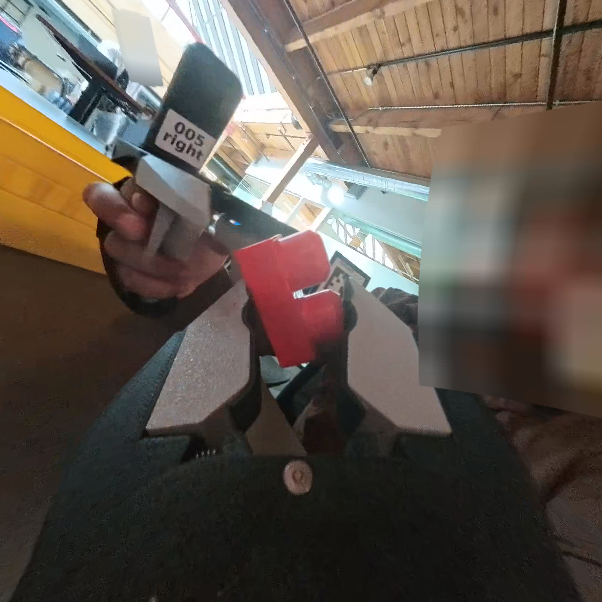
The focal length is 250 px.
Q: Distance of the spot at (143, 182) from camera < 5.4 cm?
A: no
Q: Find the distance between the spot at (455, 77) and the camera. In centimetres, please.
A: 263.5 cm
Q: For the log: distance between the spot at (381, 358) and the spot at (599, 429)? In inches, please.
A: 12.9 in
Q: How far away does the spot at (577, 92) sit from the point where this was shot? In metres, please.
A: 2.048 m
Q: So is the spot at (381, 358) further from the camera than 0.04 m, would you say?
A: yes
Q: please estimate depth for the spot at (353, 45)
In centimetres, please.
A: 310.4 cm
